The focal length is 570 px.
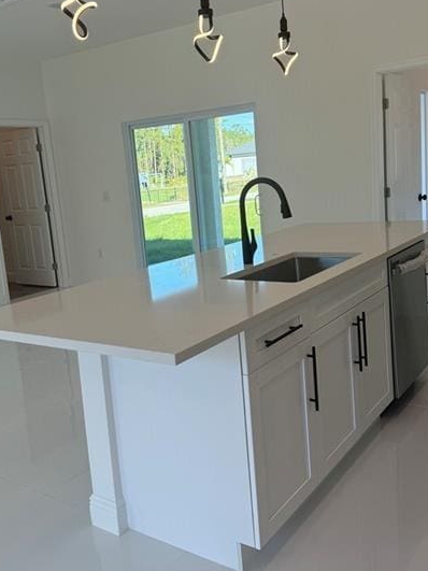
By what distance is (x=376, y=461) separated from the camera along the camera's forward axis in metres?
2.53

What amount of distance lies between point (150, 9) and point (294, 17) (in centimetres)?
127

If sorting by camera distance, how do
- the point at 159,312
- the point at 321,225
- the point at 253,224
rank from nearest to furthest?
the point at 159,312 < the point at 321,225 < the point at 253,224

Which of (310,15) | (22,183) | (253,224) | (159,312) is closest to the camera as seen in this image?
(159,312)

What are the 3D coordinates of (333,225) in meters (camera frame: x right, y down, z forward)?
(0.82, -0.41, 3.82)

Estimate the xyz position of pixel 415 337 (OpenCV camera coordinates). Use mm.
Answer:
(1082, 275, 3026)

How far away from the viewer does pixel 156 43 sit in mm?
5823

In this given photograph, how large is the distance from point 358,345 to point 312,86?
3.23 m

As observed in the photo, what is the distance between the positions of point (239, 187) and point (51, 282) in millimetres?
2983

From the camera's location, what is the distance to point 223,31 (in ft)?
17.5

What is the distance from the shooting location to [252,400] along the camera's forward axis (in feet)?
5.76

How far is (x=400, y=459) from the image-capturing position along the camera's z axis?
253 cm

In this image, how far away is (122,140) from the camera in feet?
20.9

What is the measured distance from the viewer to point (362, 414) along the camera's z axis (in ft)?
8.25

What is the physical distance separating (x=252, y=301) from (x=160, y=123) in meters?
4.63

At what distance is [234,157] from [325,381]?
12.8 feet

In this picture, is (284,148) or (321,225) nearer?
(321,225)

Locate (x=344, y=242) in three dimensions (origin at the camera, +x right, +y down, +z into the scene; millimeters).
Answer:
(700, -232, 3004)

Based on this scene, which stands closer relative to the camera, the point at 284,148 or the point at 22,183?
the point at 284,148

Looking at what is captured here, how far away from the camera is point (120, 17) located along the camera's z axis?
5120mm

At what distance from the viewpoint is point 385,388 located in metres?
2.75

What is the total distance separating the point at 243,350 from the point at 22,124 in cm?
584

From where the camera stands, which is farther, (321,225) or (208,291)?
(321,225)
